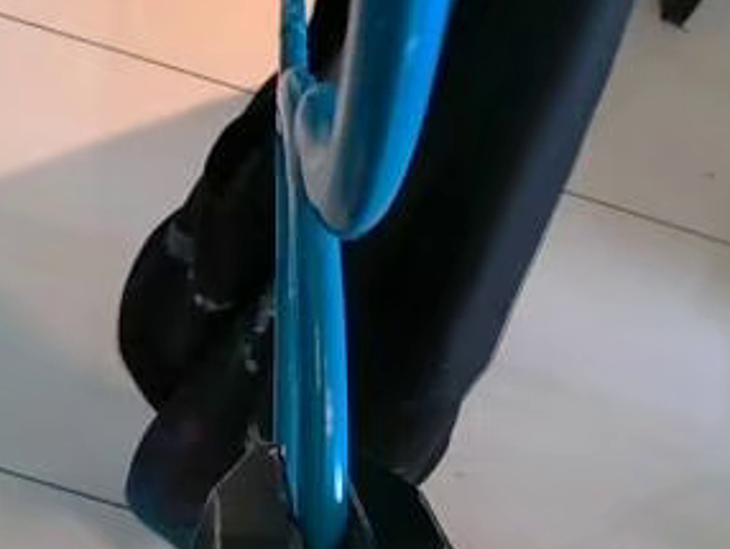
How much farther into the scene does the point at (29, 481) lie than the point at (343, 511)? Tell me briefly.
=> The point at (29, 481) is farther by 84cm.
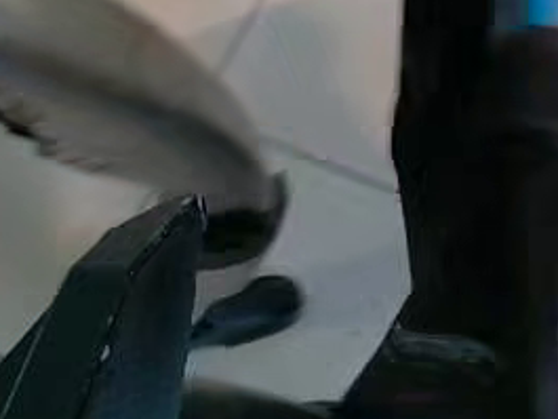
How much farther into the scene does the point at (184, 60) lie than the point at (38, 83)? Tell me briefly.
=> The point at (184, 60) is farther by 10cm.
